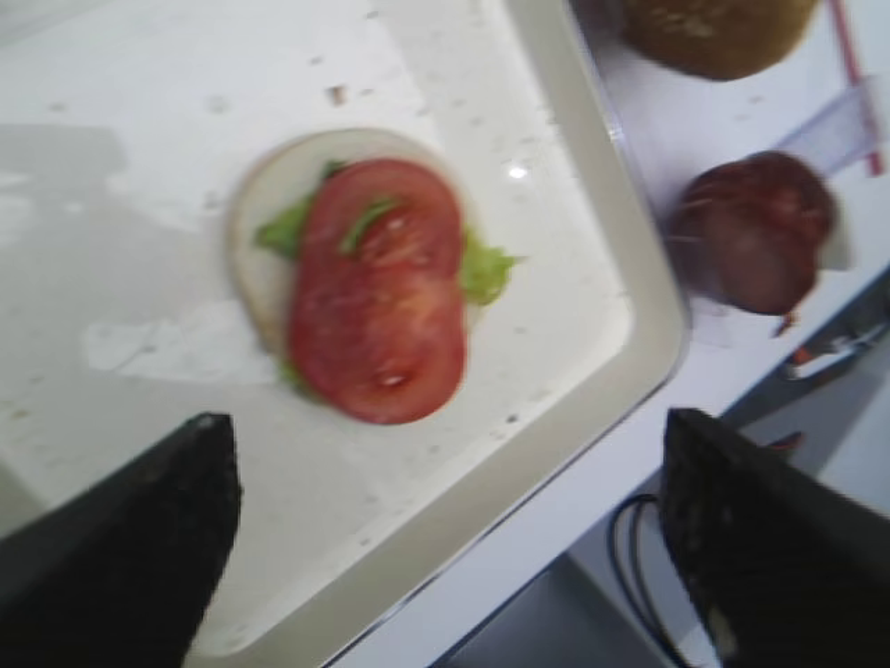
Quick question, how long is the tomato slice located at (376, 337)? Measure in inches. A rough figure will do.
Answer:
3
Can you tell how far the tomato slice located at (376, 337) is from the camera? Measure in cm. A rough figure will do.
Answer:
22
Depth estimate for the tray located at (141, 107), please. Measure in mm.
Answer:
209
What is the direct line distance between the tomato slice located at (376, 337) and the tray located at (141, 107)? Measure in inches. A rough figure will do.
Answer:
4
